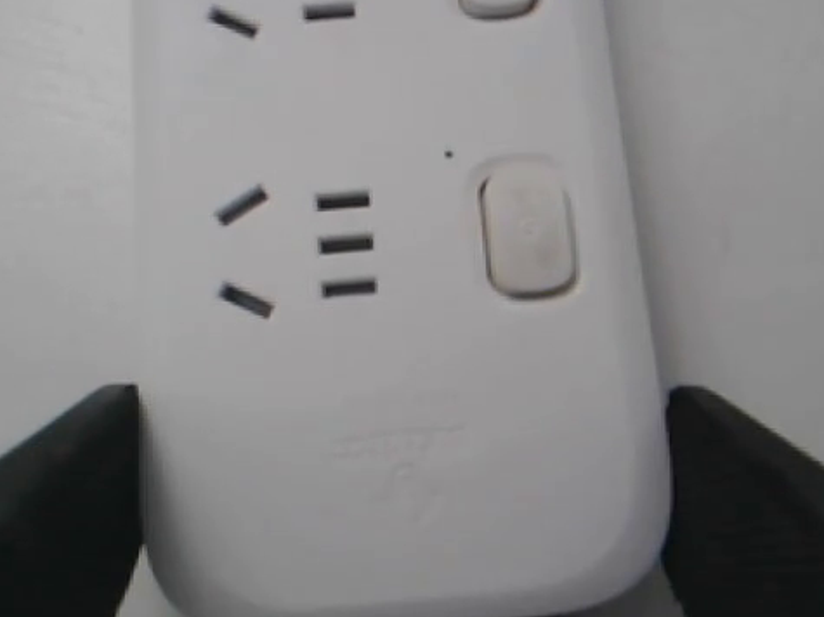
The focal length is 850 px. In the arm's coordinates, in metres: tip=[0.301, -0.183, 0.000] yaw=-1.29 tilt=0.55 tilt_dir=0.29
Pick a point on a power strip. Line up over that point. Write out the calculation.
Power strip: at (394, 312)
Where the gripper would land: (411, 483)
Gap right in the picture ≈ -0.002 m
Gap up in the picture ≈ 0.022 m
Picture right, in the arm's axes = (cos(yaw), sin(yaw)) = (cos(-1.29), sin(-1.29)) = (0.277, -0.961)
Picture up, in the arm's axes = (-sin(yaw), cos(yaw)) = (0.961, 0.277)
Move = gap right * picture right + gap up * picture up = -0.002 * (0.277, -0.961) + 0.022 * (0.961, 0.277) = (0.021, 0.008) m
Goal = tip + move = (0.301, -0.183) + (0.021, 0.008) = (0.322, -0.175) m
Length of the move = sqrt(0.021^2 + 0.008^2) = 0.022 m
Lined up already (within 0.02 m)? 0.022 >= 0.02, so no
